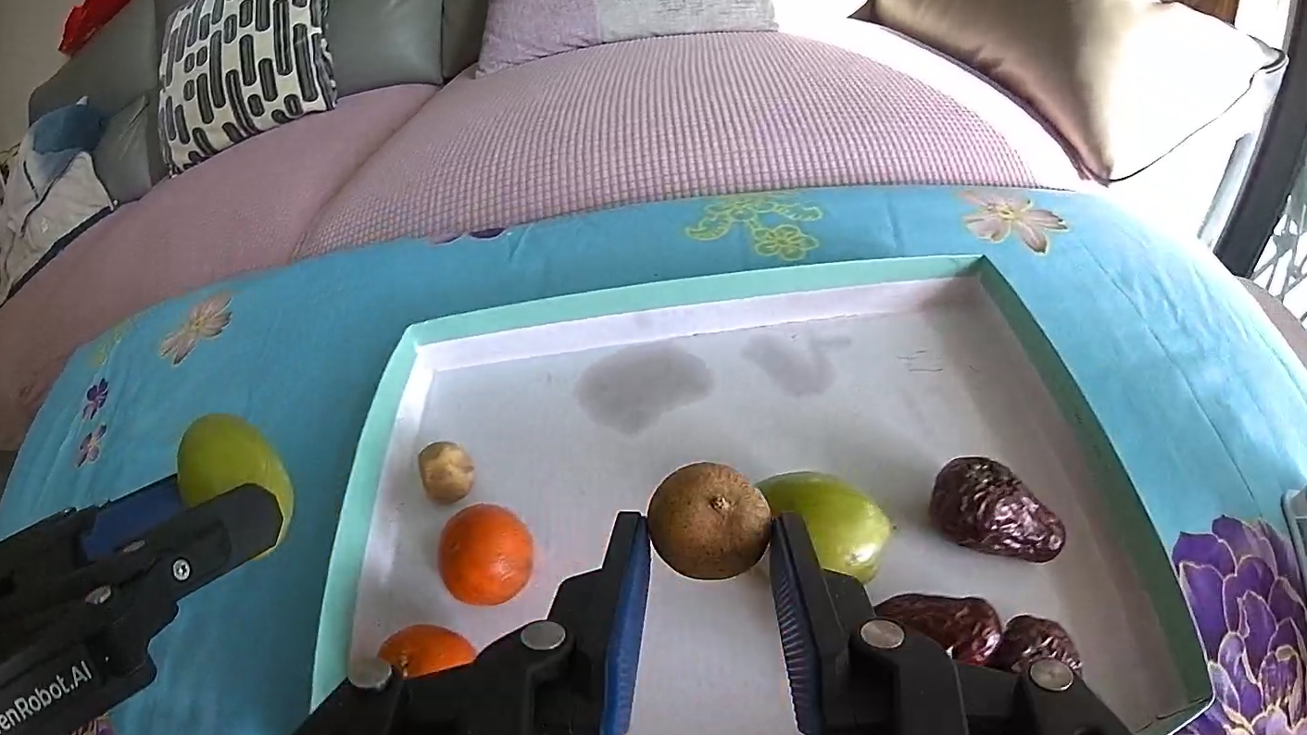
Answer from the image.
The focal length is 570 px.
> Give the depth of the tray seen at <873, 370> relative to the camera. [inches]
9.8 inches
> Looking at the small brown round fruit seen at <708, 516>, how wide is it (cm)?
2.4 centimeters
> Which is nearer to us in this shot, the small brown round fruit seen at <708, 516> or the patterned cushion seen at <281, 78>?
the small brown round fruit
